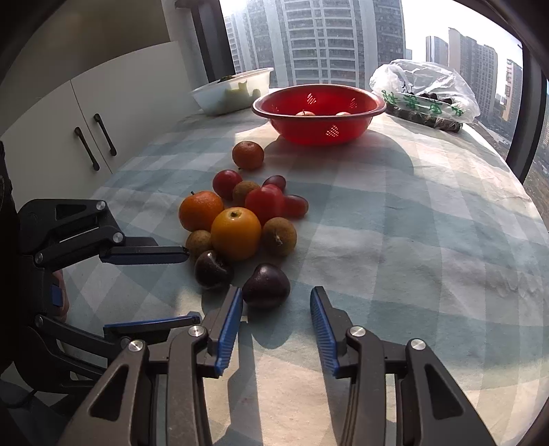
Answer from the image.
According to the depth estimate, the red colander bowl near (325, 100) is 12.2 inches from the camera.
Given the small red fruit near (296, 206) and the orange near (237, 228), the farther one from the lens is the small red fruit.
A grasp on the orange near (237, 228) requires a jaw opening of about 1.4 inches.
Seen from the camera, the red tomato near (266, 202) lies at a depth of 6.1 inches.
